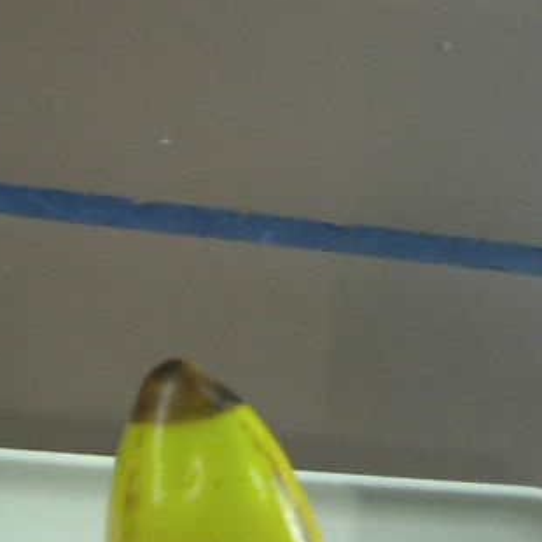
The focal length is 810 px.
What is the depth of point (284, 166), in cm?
26.2
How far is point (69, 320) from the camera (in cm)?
24.5
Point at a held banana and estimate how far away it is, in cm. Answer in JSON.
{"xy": [221, 541], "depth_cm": 13.4}
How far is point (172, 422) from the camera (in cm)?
14.1
